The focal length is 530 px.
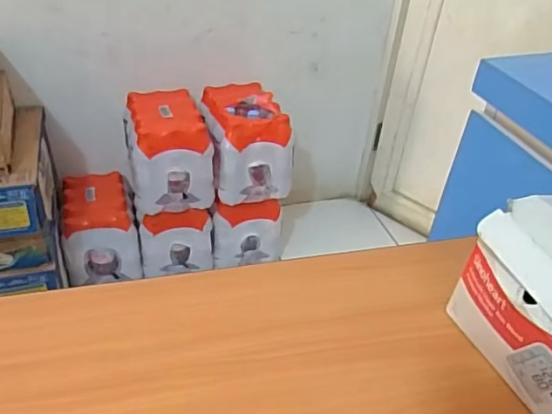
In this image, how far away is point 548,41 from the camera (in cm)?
145.4

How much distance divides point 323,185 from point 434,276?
1415mm

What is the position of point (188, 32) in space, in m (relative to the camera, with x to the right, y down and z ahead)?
(-0.249, -0.482, 1.541)

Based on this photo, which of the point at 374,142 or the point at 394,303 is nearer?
the point at 394,303

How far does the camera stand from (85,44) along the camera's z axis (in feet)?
4.90

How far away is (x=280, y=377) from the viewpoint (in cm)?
43.0

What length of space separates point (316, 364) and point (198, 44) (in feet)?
4.20

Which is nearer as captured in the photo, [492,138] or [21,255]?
[492,138]

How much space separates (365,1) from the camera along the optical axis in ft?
5.52

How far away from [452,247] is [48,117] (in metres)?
1.30

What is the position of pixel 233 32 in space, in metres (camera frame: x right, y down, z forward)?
(-0.127, -0.491, 1.585)

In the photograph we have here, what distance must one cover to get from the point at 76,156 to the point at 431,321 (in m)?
1.33

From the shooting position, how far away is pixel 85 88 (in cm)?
152.4

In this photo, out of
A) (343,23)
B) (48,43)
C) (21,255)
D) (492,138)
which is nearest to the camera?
(492,138)

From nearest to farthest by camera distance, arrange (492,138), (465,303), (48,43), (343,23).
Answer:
(465,303) → (492,138) → (48,43) → (343,23)

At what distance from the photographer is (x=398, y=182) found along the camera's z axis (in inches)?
72.77

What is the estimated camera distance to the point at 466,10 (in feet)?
5.14

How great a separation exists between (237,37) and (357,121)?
1.663 ft

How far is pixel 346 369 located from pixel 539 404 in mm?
144

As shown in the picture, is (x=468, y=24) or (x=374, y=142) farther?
(x=374, y=142)

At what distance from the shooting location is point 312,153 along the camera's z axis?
1886 millimetres

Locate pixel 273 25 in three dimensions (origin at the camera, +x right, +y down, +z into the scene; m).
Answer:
(-0.014, -0.520, 1.627)

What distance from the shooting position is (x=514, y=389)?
16.94 inches
